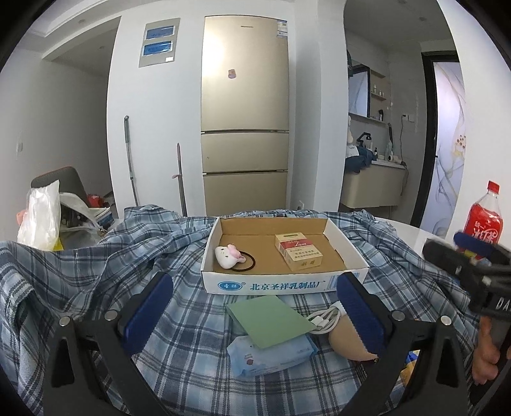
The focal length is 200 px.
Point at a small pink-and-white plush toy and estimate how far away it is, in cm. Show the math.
Position in the image: (226, 256)
Opposite edges: (217, 260), (239, 251)
Apparent size = √((239 - 217)² + (260 - 251)²) = 24 px
Actual size ≈ 3.8 cm
Distance from the camera = focal length · actual size / apparent size = 200 · 3.8 / 24 = 31.7 cm
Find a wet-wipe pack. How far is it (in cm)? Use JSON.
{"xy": [271, 353], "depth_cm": 15.4}
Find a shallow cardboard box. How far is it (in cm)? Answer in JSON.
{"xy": [284, 285], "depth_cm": 24.8}
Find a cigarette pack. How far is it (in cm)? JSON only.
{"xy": [296, 251], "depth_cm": 32.5}
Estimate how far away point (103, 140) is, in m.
2.54
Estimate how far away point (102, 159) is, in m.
2.58
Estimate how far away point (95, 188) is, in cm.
244.6
